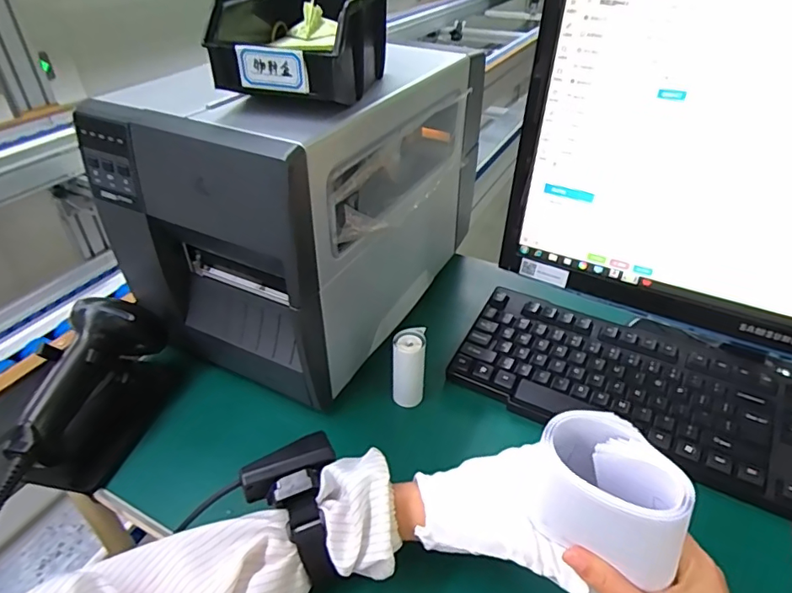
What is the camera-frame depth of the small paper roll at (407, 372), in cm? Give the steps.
Opposite edges: (410, 327), (410, 408)
True size parallel to the image plane ≈ 8.3 cm
Apparent size = 408 − 327 = 81 px
Focal length ≈ 510 px
Distance = focal length × true size / apparent size = 510 × 8.3 / 81 = 52.3 cm
